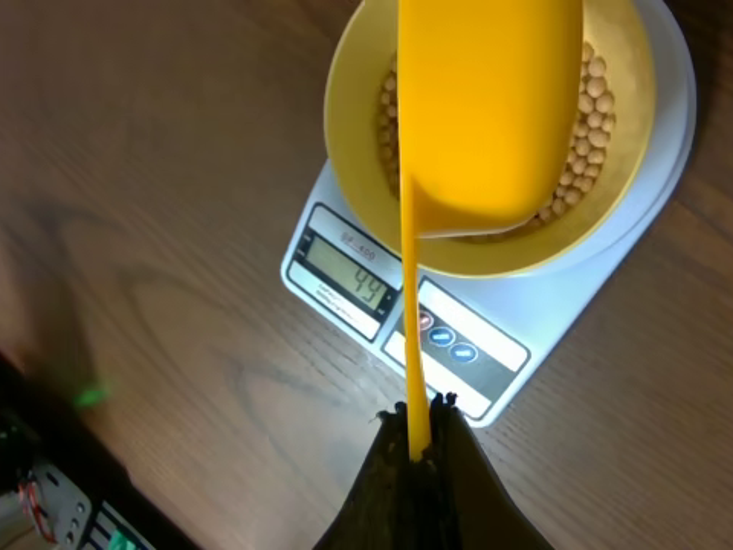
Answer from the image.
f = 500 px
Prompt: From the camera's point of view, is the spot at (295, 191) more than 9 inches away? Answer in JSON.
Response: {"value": true}

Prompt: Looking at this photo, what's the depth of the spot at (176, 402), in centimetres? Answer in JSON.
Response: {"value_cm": 38.7}

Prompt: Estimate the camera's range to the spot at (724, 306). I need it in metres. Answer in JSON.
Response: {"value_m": 0.217}

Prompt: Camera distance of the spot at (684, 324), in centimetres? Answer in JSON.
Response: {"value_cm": 22.6}

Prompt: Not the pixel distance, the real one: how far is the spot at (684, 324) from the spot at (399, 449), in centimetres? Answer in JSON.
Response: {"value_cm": 21.1}

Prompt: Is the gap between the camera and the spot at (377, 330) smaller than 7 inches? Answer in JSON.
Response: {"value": false}

